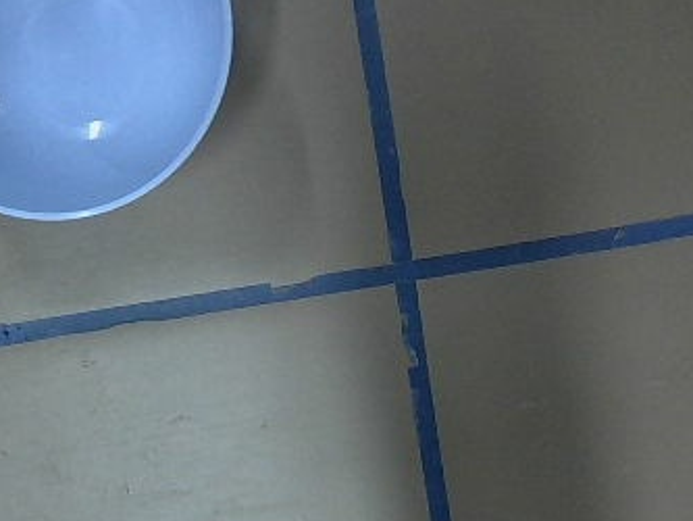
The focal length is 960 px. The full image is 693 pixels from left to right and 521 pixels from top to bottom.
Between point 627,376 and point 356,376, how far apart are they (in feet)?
0.426

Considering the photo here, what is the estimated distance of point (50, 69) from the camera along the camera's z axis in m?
0.445

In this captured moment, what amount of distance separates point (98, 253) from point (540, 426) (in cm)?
23.0

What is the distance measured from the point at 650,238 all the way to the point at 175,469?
0.833ft

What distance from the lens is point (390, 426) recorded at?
18.58 inches

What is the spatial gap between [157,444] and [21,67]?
190mm

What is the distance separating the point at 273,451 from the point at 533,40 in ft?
0.753

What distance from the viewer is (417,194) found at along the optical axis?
1.525 ft

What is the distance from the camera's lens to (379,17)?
45.9cm

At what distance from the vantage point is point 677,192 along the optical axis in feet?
1.541

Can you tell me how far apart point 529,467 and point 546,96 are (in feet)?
0.582

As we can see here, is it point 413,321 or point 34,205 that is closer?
point 34,205

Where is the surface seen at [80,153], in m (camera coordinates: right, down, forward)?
(-0.123, -0.050, 0.442)

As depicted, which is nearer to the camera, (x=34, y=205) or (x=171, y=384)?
(x=34, y=205)

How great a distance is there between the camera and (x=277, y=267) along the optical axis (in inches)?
18.27

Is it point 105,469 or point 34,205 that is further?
point 105,469

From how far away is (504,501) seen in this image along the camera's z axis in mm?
477

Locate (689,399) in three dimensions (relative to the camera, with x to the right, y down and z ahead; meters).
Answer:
(0.165, 0.067, 0.477)

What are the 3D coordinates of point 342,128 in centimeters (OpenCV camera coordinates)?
(-0.2, -6.2, 46.1)

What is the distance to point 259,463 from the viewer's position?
0.470m

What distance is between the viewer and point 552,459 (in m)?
0.477
